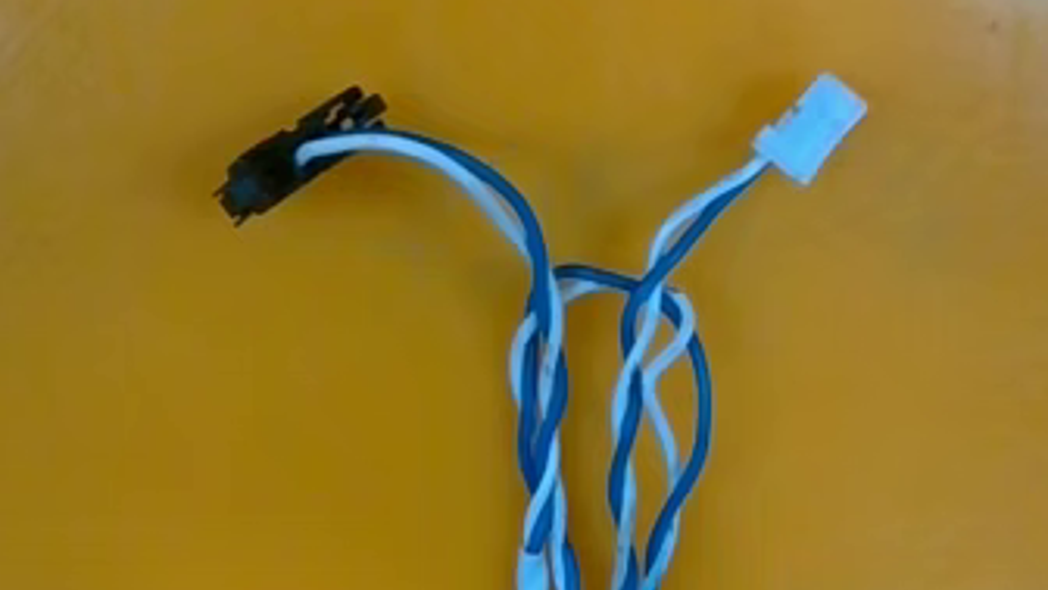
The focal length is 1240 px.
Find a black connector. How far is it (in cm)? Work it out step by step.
Position in the image: (269, 173)
Edges: (223, 203), (379, 99)
Size in the image = √((379 - 223)² + (203 - 99)²) = 187 px
True size ≈ 1.5 cm
Distance from the camera = focal length × true size / size in the image = 1240 × 1.5 / 187 = 9.9 cm
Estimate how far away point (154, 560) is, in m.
0.111
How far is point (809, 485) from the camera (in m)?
0.111
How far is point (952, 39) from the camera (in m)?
0.104
